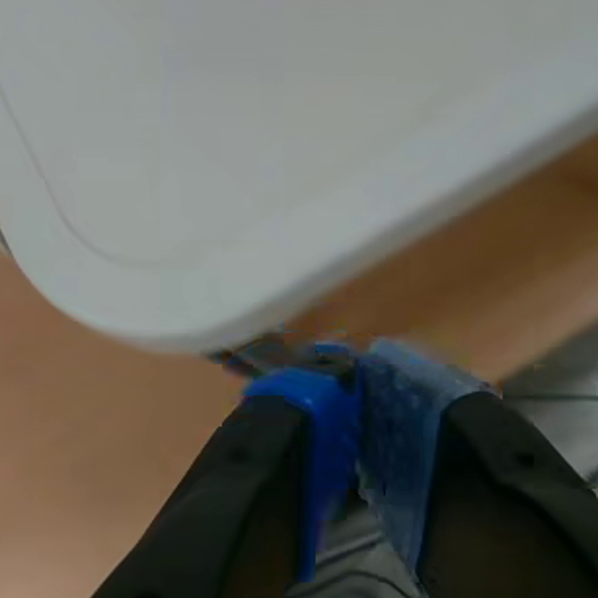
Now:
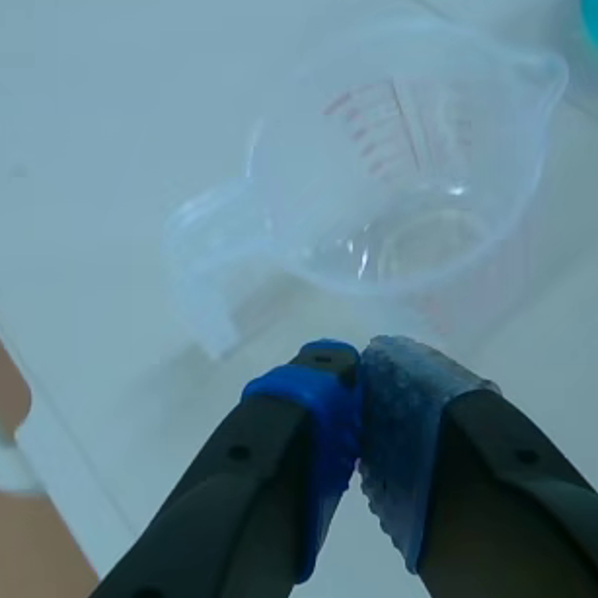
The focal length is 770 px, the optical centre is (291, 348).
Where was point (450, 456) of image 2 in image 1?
on the gripper
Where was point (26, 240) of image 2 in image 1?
out of view
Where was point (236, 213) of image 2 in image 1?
out of view
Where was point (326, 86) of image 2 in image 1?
out of view
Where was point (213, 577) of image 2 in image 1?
on the gripper
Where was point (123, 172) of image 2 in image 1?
out of view
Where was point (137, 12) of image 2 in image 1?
out of view
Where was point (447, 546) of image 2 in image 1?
on the gripper
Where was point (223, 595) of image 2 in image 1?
on the gripper
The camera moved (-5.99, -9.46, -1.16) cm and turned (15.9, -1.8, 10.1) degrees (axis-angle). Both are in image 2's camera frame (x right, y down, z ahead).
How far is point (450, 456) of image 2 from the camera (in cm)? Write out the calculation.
Same point in image 1: it moves with the camera, so can't triangulate
Depth by eye ≈ 10.1 cm
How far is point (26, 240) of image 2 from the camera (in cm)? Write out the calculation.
Same point in image 1: out of view, so can't triangulate
Depth by eye ≈ 37.1 cm
